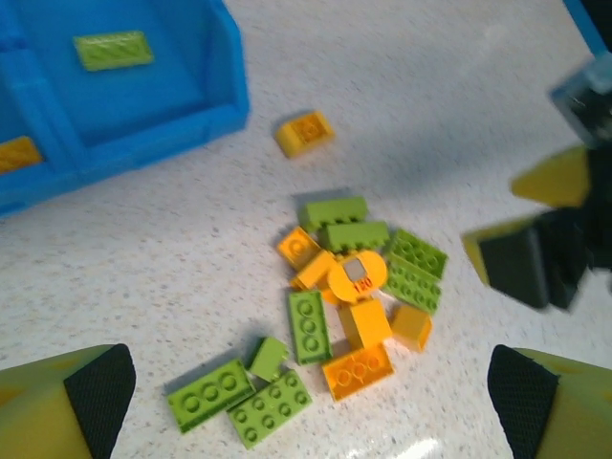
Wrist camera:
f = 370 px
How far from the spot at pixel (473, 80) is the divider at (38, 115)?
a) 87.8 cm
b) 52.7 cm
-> b
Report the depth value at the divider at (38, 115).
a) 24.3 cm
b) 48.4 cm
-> a
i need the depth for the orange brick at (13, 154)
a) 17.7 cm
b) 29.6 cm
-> b
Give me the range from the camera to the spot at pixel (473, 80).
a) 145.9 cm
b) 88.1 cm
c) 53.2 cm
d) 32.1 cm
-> c
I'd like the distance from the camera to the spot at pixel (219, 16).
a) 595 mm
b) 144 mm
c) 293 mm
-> c
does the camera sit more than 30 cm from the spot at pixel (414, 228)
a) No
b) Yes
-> b
